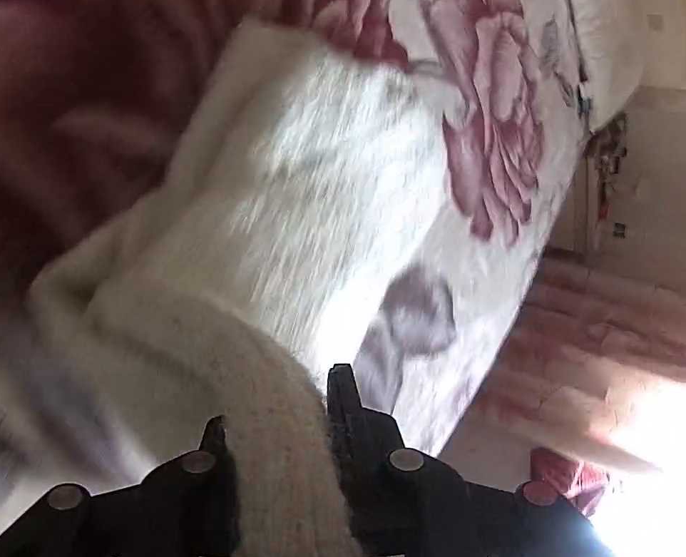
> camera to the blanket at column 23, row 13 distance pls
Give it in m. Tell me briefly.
The camera is 0.137 m from the blanket at column 23, row 13.
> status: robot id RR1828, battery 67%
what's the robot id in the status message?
RR1828
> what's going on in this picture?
a black gripper is holding a cream fuzzy piece of fabric over a bed with floral bedding, with a bright light and pinkish curtain-like fabric off to the right.
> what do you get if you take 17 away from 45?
45 minus 17 is 28.
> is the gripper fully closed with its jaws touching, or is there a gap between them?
there's a gap, partly open
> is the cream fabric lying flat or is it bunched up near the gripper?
it's bunched up into a fold near the gripper.
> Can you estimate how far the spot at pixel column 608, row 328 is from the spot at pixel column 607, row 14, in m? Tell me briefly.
Looks like 1.005 m.
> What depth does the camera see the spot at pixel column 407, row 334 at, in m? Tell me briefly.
It's roughly 0.517 m from the lens.
